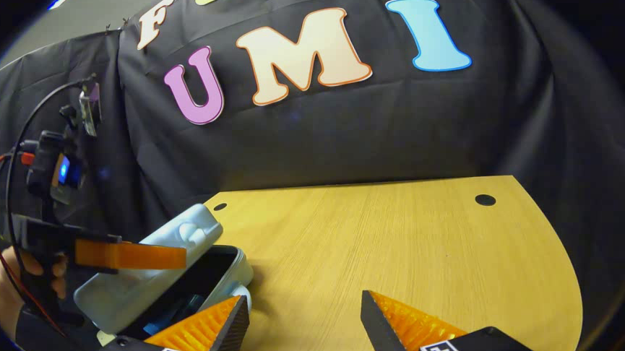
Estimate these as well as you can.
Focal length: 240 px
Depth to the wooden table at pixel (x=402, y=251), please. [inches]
I'd say 16.7 inches.
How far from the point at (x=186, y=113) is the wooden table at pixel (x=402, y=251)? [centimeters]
I'd say 89.9 centimeters.
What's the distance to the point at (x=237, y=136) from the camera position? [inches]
The depth is 31.4 inches.
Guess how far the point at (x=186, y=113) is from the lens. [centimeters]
I'd estimate 79.5 centimeters.
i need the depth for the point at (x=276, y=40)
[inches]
Its depth is about 25.1 inches.
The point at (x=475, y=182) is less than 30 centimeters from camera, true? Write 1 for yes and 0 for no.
0
